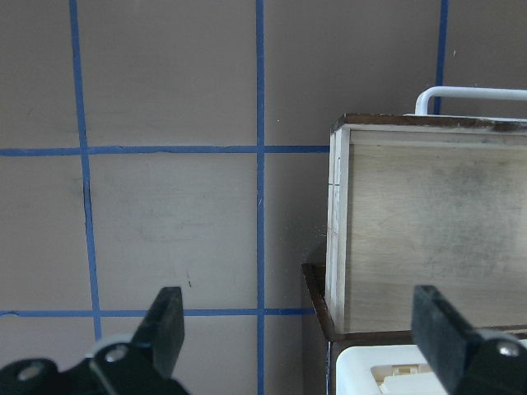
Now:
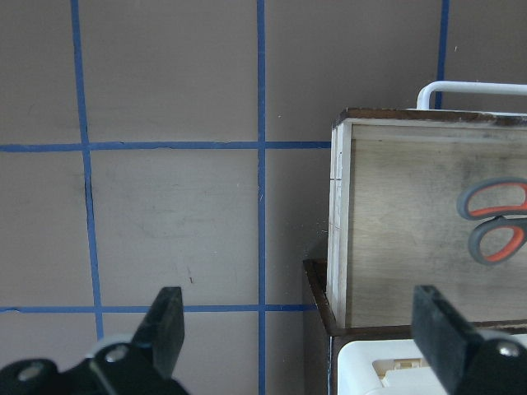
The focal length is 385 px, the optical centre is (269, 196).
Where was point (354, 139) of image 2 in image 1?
[352, 144]
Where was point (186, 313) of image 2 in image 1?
[185, 317]
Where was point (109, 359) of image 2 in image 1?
on the gripper
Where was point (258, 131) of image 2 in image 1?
[257, 135]
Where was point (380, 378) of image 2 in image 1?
[379, 384]
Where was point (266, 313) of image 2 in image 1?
[265, 317]
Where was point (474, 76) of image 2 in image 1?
[473, 81]
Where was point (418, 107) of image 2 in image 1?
[417, 112]
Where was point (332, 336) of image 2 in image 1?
[330, 342]
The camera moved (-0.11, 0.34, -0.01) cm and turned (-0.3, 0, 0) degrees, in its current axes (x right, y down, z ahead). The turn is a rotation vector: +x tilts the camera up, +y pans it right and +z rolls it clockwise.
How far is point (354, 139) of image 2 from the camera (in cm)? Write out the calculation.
Same point in image 1: (352, 144)
Lens distortion: small
Corrected for the turn = (352, 144) rotated by (0.3, 0, 0) degrees = (352, 142)
Parallax in y = 142 - 139 = 3 px, too small to triangulate
Depth: about 41.8 cm
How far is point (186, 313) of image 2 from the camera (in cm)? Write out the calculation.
Same point in image 1: (185, 317)
Lens distortion: small
Corrected for the turn = (185, 317) rotated by (0.3, 0, 0) degrees = (185, 315)
Parallax in y = 315 - 313 = 2 px, too small to triangulate
Depth: about 56.1 cm
